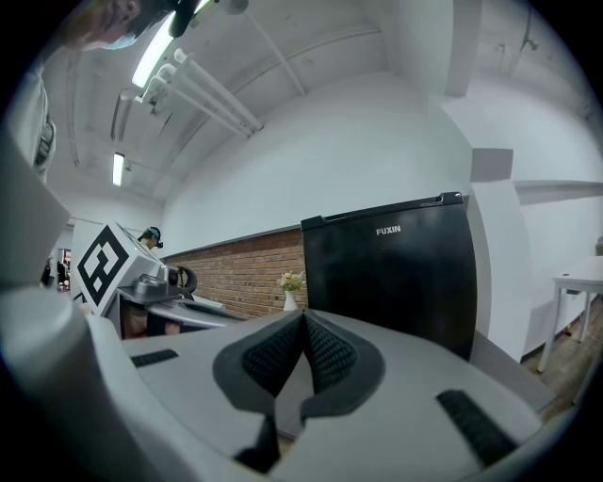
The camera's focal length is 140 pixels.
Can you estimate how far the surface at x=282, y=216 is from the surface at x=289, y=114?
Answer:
1.29 m
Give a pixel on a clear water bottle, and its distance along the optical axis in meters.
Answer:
I can't tell, because I don't see any clear water bottle.
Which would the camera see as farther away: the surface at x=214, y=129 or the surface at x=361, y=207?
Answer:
the surface at x=214, y=129
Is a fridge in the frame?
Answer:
yes
